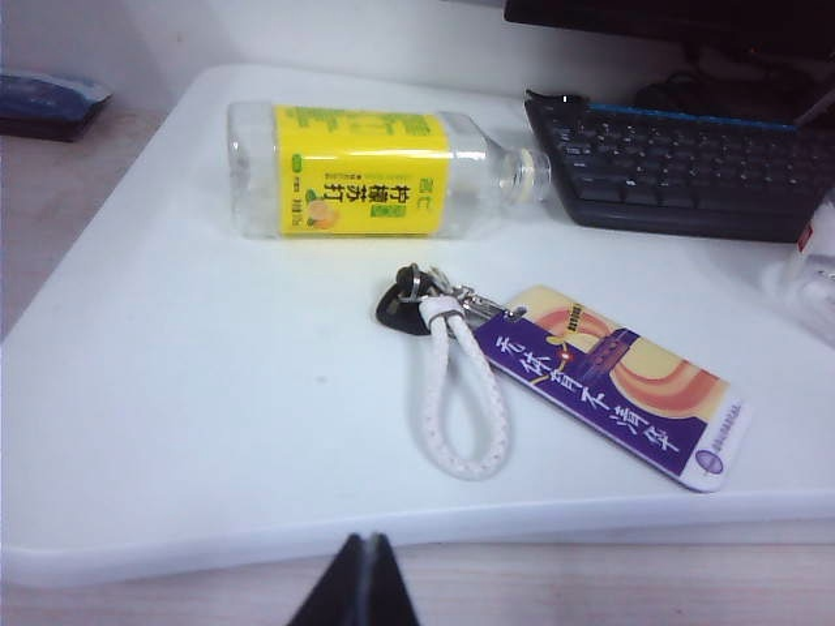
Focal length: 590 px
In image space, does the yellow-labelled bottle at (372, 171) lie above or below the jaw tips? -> The yellow-labelled bottle at (372, 171) appears above the jaw tips in the picture.
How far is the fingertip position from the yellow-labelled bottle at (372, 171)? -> 22.3 centimetres in a straight line.
